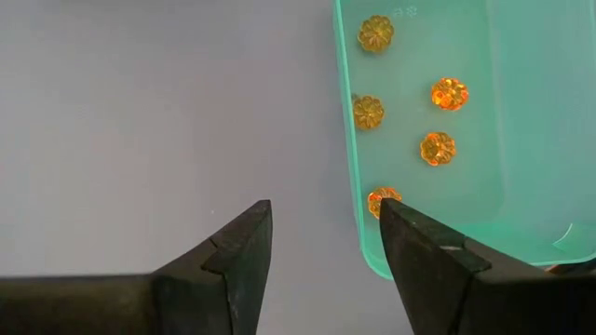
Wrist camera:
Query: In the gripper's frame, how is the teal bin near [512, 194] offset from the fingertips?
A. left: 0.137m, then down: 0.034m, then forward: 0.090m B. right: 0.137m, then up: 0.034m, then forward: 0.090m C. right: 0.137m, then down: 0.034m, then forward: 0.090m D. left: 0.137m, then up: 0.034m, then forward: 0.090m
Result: C
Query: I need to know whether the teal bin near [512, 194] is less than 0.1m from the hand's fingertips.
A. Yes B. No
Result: B
